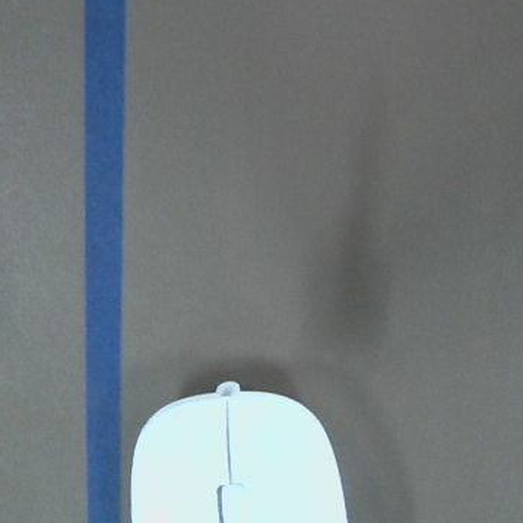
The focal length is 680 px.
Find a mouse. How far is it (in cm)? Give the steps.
Location: (225, 456)
Endpoints: (135, 452), (333, 452)
Apparent size = 333 - 135 = 198 px
Actual size ≈ 5.0 cm
Distance from the camera = focal length × actual size / apparent size = 680 × 5.0 / 198 = 17.2 cm
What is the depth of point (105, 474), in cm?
20.3
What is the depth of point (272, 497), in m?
0.165
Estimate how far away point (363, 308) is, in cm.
18.0
